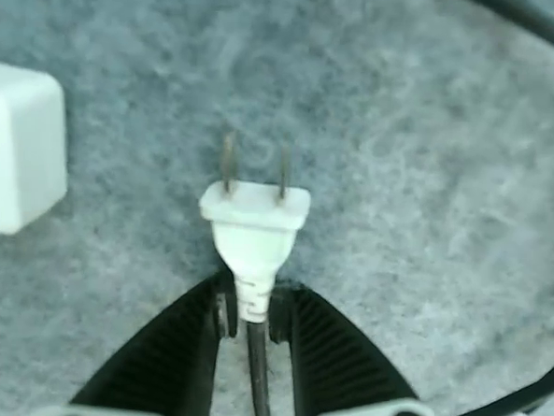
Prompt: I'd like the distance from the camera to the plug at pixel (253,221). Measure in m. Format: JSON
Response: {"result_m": 0.090}

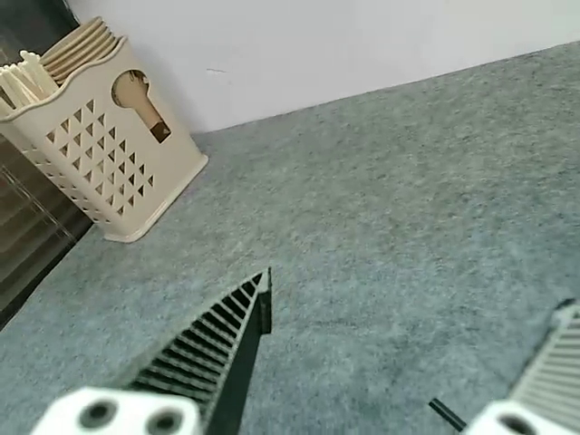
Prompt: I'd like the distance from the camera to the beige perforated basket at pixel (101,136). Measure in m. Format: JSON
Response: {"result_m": 0.382}

